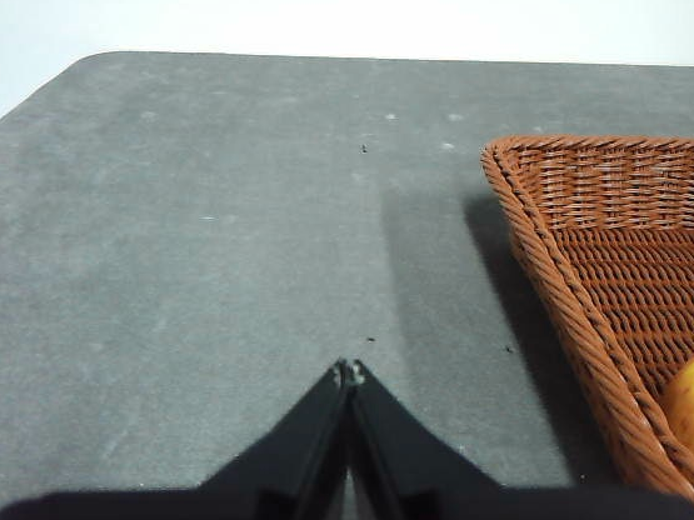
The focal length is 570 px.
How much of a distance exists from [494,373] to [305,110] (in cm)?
37.9

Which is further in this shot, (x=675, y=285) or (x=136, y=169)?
(x=136, y=169)

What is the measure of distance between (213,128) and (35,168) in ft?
0.507

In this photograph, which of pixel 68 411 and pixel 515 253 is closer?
pixel 68 411

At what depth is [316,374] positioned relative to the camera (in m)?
0.285

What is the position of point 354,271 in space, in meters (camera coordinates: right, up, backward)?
(0.005, -0.007, -0.356)

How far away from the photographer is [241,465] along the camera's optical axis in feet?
0.278

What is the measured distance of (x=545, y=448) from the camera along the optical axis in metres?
0.253

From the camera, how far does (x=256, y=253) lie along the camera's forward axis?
0.370 m

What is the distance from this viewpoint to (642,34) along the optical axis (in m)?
0.726

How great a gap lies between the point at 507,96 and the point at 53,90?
19.38 inches

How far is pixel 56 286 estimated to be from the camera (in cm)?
33.6

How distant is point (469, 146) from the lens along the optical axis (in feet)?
1.702

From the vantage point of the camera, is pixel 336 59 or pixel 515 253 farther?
pixel 336 59

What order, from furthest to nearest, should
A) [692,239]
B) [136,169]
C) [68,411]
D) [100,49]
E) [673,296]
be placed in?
[100,49] > [136,169] > [692,239] > [673,296] > [68,411]

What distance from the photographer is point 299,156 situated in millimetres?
493

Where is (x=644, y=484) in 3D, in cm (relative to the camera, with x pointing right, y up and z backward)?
(9.3, -7.0, -17.8)

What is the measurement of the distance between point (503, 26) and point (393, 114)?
249 millimetres

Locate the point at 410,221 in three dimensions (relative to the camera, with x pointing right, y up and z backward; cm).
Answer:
(4.6, 2.8, -40.9)

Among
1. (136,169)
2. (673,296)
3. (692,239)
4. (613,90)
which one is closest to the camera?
(673,296)

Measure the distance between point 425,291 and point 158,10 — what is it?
1.826 ft

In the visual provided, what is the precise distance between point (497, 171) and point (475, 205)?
0.094m

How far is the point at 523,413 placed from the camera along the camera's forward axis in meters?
0.269
